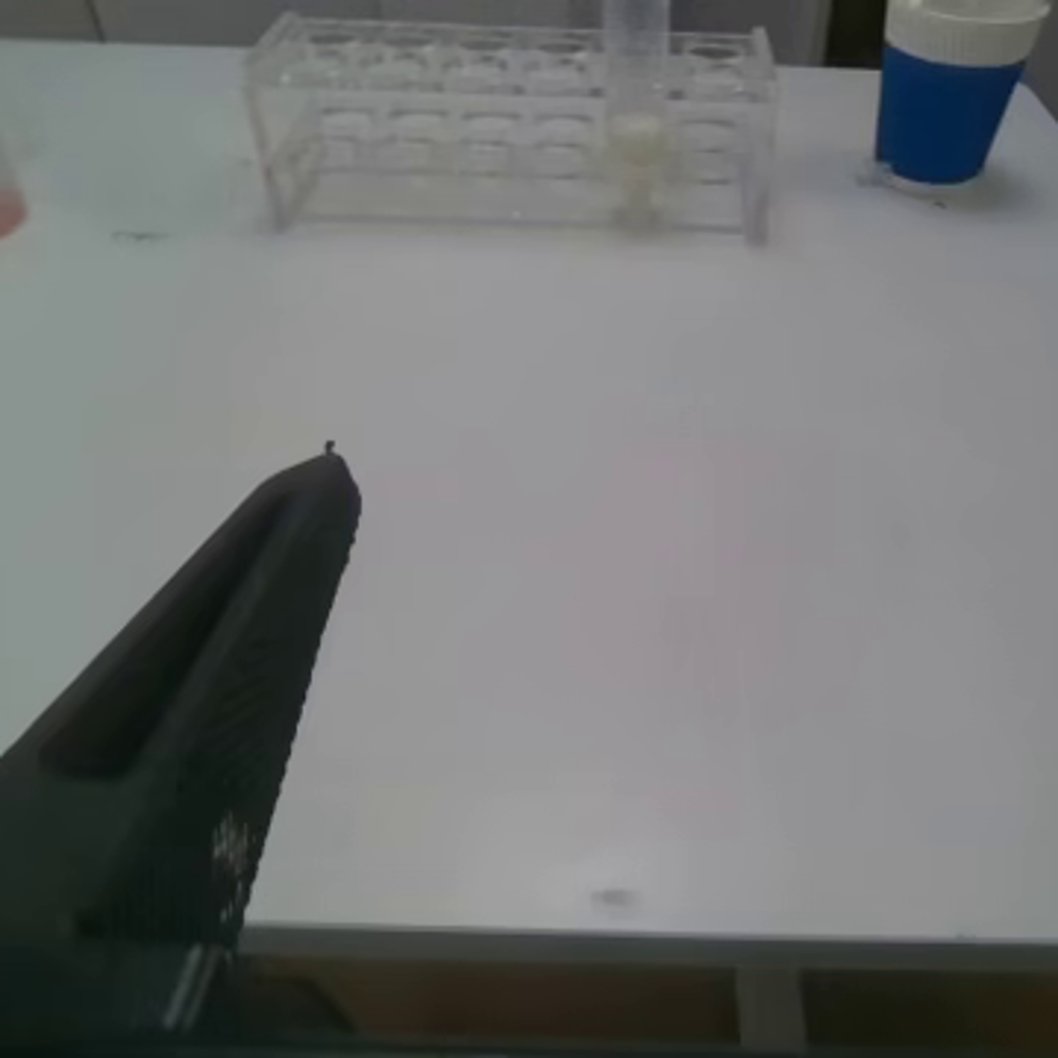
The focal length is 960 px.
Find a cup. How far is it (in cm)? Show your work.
Position in the image: (962, 42)
Endpoints: (883, 87), (1009, 98)
Apparent span = sqrt((1009 - 883)^2 + (98 - 87)^2) = 126 px
Physical span ≈ 6.2 cm
Depth = focal length * physical span / apparent span = 960 * 6.2 / 126 = 47.2 cm
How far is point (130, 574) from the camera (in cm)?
30.0
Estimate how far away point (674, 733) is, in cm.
26.4
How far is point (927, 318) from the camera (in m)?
0.419
